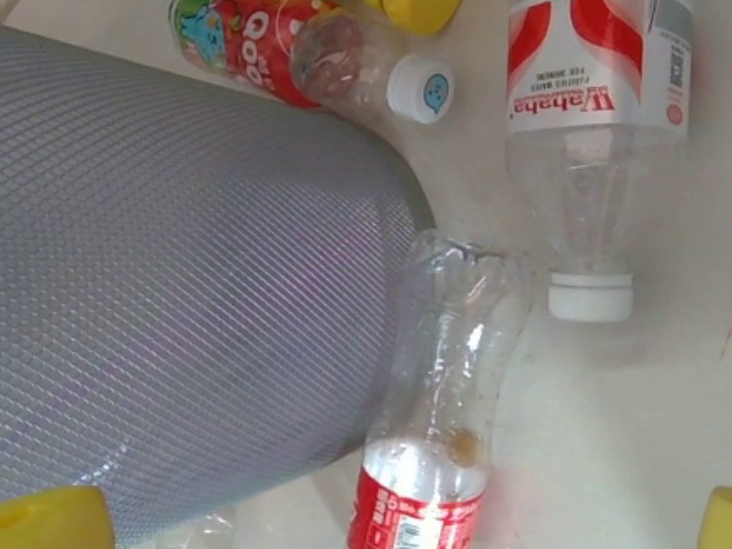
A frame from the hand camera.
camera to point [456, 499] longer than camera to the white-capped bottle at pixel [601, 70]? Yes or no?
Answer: Yes.
